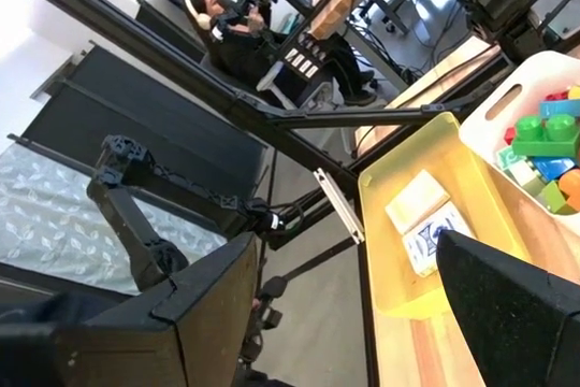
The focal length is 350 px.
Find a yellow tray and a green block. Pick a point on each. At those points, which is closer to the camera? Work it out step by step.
Yellow tray: at (381, 182), depth ≈ 60.4 cm
Green block: at (555, 140), depth ≈ 37.1 cm
Depths: 37.1 < 60.4
Closer: green block
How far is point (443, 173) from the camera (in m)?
0.54
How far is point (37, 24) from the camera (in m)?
3.28
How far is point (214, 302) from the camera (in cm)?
7.3
